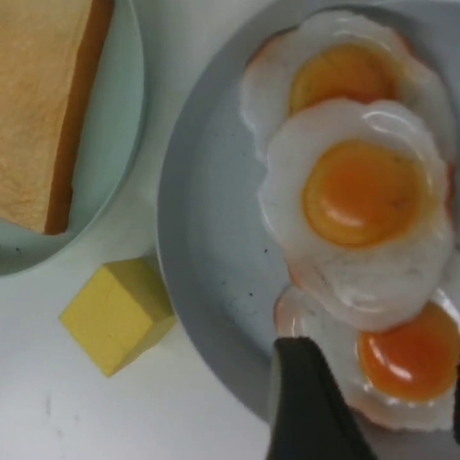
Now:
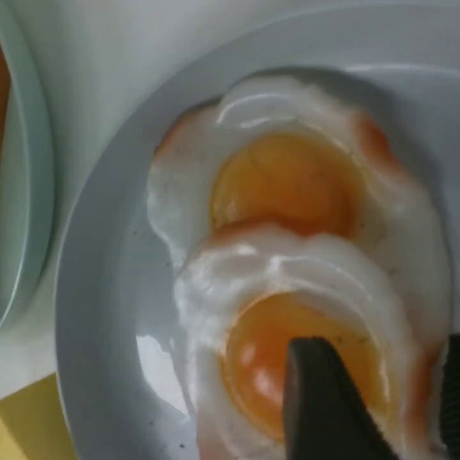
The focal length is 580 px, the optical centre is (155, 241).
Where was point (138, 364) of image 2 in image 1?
[213, 237]
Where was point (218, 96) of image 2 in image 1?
[296, 24]
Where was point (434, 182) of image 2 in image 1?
[441, 69]
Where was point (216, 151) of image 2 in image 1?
[295, 59]
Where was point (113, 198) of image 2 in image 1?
[210, 100]
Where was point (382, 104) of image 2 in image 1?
[408, 24]
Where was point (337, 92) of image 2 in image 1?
[379, 18]
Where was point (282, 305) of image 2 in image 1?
[353, 146]
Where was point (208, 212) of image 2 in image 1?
[287, 102]
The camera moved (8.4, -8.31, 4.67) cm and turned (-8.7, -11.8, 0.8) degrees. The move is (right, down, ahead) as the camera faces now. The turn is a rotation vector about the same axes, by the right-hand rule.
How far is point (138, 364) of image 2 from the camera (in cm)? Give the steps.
In image 1: (213, 237)
Lens distortion: small
With the camera's turn undone = (213, 237) rotated by (8.7, 11.8, -0.8) degrees = (339, 144)
Parallax in y = 144 - 364 = -220 px
Pixels from centre = 144 - 241 = -97 px
Depth = (focal length * move down - pixels from centre * move ahead) / parallax = (580 * (-8.31) - (-97) * 4.67) / (-220) = (-4819.8 - (-452.99)) / (-220) = -4366.81 / (-220) = 19.8 cm
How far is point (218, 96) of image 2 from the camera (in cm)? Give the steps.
In image 1: (296, 24)
Lens distortion: small
With the camera's turn undone = (296, 24) rotated by (8.7, 11.8, -0.8) degrees = (444, -110)
Parallax in x = 444 - 218 = 226 px
Pixels from centre = 444 - 155 = 289 px
Depth = (focal length * move right - pixels from centre * move ahead) / parallax = (580 * 8.4 - 289 * 4.67) / 226 = (4872 - 1349.63) / 226 = 3522.37 / 226 = 15.6 cm
